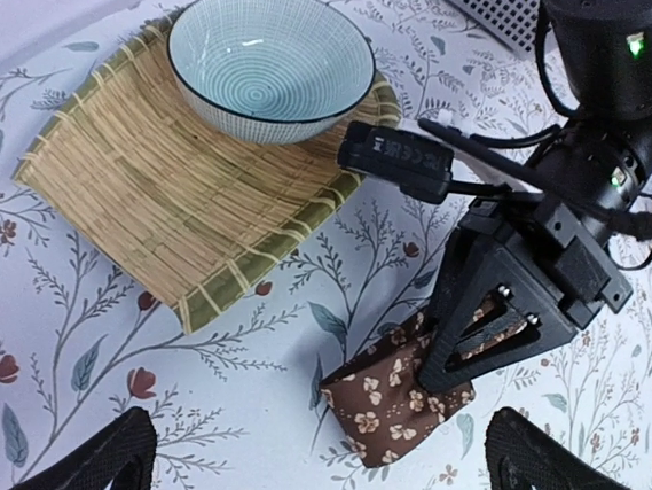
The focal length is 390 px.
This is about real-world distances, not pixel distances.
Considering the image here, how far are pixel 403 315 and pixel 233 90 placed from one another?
16.9 centimetres

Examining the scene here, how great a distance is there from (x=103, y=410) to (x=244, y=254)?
0.104m

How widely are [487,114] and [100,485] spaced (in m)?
0.377

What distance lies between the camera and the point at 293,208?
0.198 metres

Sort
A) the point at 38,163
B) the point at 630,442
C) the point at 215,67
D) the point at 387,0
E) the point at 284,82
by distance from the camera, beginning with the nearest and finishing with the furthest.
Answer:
the point at 38,163
the point at 215,67
the point at 284,82
the point at 630,442
the point at 387,0

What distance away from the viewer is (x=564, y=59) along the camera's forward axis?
0.441ft

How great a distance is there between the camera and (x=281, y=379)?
189mm

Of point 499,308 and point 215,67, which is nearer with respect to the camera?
point 499,308

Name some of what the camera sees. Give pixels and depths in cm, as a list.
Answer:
- roll (398, 397): 17.0 cm

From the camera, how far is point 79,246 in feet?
0.585

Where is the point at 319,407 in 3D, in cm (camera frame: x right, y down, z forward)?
(-0.3, 8.4, 18.9)

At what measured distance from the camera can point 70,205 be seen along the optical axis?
0.159m

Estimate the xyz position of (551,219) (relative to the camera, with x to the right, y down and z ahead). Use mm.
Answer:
(86, -9, 131)

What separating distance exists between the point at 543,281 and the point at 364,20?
29.5 centimetres

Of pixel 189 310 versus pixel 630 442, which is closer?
pixel 189 310

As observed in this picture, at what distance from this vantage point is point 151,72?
207 millimetres

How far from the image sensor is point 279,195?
205 mm

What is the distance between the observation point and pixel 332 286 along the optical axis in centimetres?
21.7
